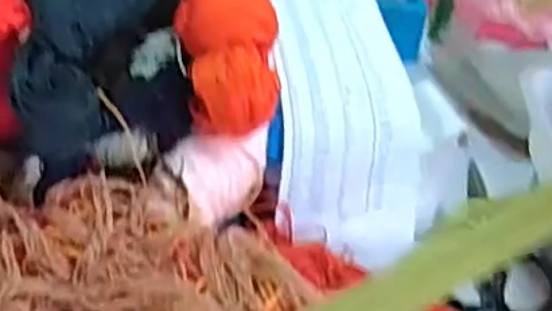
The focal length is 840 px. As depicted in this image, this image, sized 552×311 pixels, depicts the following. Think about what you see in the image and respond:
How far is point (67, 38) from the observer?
0.552 m

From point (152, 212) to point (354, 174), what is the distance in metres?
0.186

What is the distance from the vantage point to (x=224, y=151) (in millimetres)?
614

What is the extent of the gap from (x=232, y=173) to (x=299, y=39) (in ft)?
0.470

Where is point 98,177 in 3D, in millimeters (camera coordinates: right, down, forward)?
(-124, 15, 585)

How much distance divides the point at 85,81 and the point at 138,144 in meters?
0.063

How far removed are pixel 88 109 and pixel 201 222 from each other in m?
0.115

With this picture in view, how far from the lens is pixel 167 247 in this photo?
57.8cm

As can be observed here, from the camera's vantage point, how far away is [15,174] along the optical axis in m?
0.603

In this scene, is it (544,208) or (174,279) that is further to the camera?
(174,279)

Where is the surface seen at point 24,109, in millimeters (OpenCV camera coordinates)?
(-161, -29, 530)

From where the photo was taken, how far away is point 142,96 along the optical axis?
60.2cm

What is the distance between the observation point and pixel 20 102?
0.533m

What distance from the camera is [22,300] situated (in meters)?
0.545

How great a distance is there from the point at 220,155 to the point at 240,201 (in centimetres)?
4.2

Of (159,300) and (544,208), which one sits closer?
(544,208)

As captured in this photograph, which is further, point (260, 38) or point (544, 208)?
point (260, 38)

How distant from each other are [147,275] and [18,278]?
0.278 feet

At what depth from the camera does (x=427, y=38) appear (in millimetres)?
1026

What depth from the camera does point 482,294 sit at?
0.719m

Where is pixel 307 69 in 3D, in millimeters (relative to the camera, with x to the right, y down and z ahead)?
(25, -70, 683)
